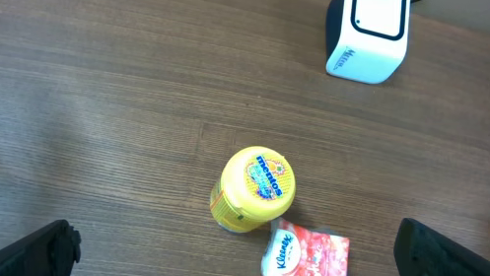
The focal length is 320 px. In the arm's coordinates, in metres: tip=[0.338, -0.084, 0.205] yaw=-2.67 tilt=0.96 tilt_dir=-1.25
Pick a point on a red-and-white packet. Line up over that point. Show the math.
Red-and-white packet: pixel (305, 259)
Where the gripper would land: (180, 274)
Error right in the image: about 0.104 m
Error up in the image: about 0.013 m
Image right, in the arm's axes = (cos(yaw), sin(yaw)) = (cos(-2.67), sin(-2.67)) = (-0.891, -0.454)
Image up, in the arm's axes = (-sin(yaw), cos(yaw)) = (0.454, -0.891)
Move = error right * image right + error up * image up = 0.104 * (-0.891, -0.454) + 0.013 * (0.454, -0.891) = (-0.087, -0.059) m
Target = tip + move = (0.338, -0.084) + (-0.087, -0.059) = (0.251, -0.143) m
Distance to move = sqrt((-0.087)^2 + (-0.059)^2) = 0.105 m
Already lined up (within 0.02 m)? 0.105 >= 0.02, so no
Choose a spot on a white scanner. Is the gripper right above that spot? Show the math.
White scanner: pixel (370, 4)
Where the gripper would land: (180, 274)
Error right in the image: about 0.195 m
Error up in the image: about 0.299 m
Image right, in the arm's axes = (cos(yaw), sin(yaw)) = (cos(-2.67), sin(-2.67)) = (-0.891, -0.454)
Image up, in the arm's axes = (-sin(yaw), cos(yaw)) = (0.454, -0.891)
Move = error right * image right + error up * image up = 0.195 * (-0.891, -0.454) + 0.299 * (0.454, -0.891) = (-0.038, -0.355) m
Target = tip + move = (0.338, -0.084) + (-0.038, -0.355) = (0.300, -0.439) m
Distance to move = sqrt((-0.038)^2 + (-0.355)^2) = 0.357 m
Lined up (within 0.02 m)? 0.357 >= 0.02, so no
